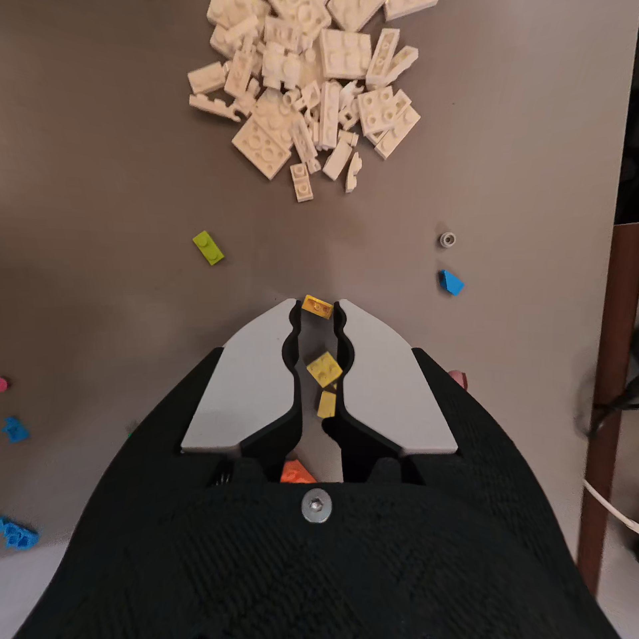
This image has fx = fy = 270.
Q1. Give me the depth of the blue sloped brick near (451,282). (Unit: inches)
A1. From the viewpoint of this photo, the blue sloped brick near (451,282) is 5.8 inches away.

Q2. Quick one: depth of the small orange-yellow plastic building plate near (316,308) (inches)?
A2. In this image, the depth of the small orange-yellow plastic building plate near (316,308) is roughly 5.7 inches.

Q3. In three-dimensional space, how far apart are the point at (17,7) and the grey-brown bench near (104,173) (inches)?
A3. The actual distance between the point at (17,7) and the grey-brown bench near (104,173) is close to 2.8 inches.

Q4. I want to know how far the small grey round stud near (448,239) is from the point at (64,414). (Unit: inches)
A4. The Euclidean distance from the small grey round stud near (448,239) to the point at (64,414) measures 9.6 inches.

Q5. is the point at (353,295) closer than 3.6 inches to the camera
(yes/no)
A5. no

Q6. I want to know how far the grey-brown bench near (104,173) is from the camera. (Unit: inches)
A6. Looking through the camera, the grey-brown bench near (104,173) is about 5.2 inches away.

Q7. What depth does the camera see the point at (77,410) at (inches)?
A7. Seen from the camera, the point at (77,410) lies at a depth of 6.3 inches.

